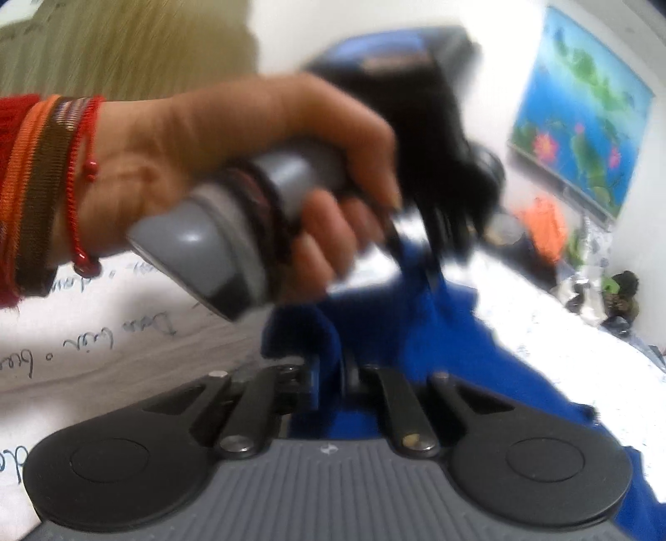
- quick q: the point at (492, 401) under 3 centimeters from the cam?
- No.
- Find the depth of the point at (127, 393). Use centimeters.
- 13 centimeters.
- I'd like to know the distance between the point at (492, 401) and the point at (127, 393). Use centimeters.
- 17 centimeters.
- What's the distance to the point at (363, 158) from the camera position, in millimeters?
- 115 millimeters.
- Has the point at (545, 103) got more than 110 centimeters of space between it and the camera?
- Yes.
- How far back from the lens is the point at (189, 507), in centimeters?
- 4 centimeters.
